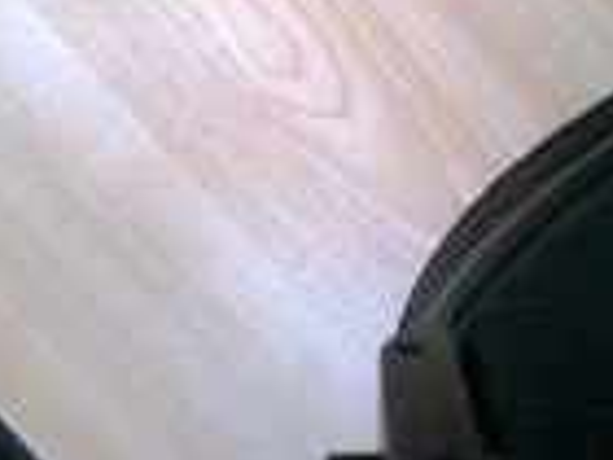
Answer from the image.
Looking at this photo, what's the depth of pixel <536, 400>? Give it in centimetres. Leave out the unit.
8.5
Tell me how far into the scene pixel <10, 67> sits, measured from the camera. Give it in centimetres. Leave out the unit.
23.7
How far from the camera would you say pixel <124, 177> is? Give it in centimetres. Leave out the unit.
23.1
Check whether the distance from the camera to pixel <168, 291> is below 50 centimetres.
Yes.
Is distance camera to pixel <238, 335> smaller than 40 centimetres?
Yes.
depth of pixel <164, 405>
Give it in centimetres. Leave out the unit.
23.3
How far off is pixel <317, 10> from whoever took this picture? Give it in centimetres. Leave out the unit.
21.5
